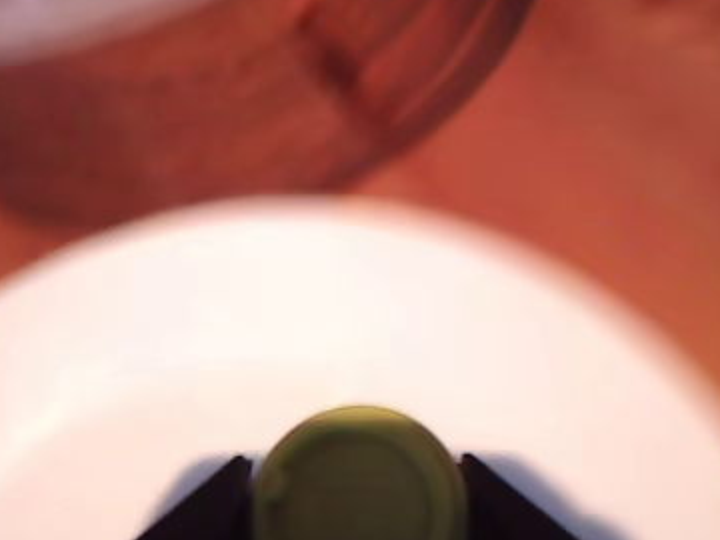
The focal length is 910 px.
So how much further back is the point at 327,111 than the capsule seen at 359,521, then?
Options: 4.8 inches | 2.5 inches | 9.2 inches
4.8 inches

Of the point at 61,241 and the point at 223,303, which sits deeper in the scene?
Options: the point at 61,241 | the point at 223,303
the point at 61,241

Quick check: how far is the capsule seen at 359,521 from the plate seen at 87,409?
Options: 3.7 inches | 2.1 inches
3.7 inches

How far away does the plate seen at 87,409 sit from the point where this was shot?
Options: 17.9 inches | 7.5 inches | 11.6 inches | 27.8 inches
7.5 inches

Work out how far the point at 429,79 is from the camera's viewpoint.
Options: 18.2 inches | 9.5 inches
9.5 inches

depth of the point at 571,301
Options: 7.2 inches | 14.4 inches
7.2 inches

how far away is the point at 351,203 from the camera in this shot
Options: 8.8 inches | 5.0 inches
8.8 inches

